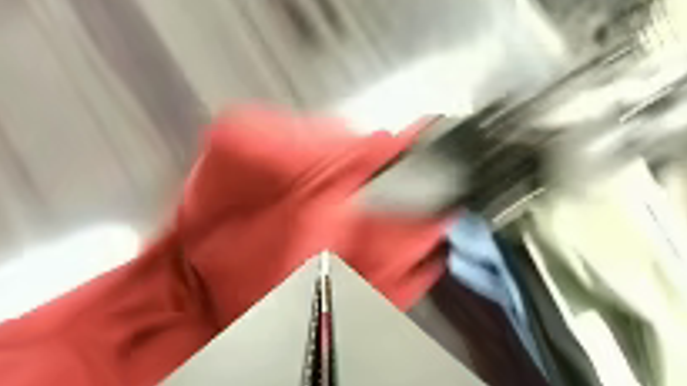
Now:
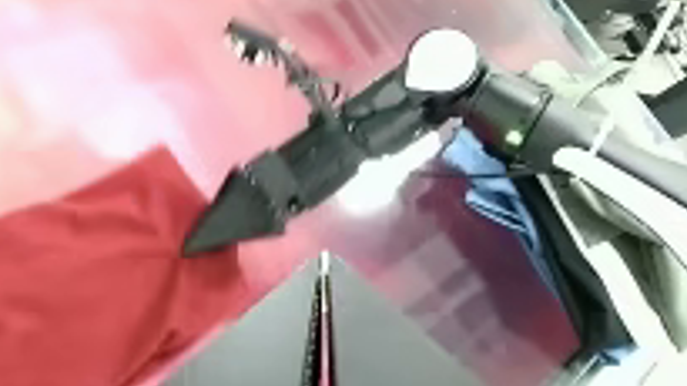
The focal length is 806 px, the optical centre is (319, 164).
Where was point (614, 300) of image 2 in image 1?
[601, 376]
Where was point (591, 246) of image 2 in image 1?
[578, 316]
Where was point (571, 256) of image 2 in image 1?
[558, 331]
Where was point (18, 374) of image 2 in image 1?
out of view
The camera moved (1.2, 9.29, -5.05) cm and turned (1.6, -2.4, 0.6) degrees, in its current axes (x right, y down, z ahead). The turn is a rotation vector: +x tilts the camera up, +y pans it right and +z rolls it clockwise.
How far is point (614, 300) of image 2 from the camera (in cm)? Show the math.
In image 1: (601, 376)
Lens distortion: small
Corrected for the turn = (601, 376) rotated by (-1.6, 2.4, -0.6) degrees = (644, 401)
Disparity in y = 401 − 300 = 101 px
Pixels from centre = 401 − 164 = 237 px
Depth = (focal length × move down − pixels from centre × move ahead) / disparity = (806 × 9.29 − 237 × (-5.05)) / 101 = (7487.74 − (-1196.85)) / 101 = 8684.59 / 101 = 86.0 cm
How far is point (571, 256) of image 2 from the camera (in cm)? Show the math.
In image 1: (558, 331)
Lens distortion: small
Corrected for the turn = (558, 331) rotated by (-1.6, 2.4, -0.6) degrees = (599, 354)
Disparity in y = 354 − 256 = 98 px
Pixels from centre = 354 − 164 = 190 px
Depth = (focal length × move down − pixels from centre × move ahead) / disparity = (806 × 9.29 − 190 × (-5.05)) / 98 = (7487.74 − (-959.5)) / 98 = 8447.24 / 98 = 86.2 cm
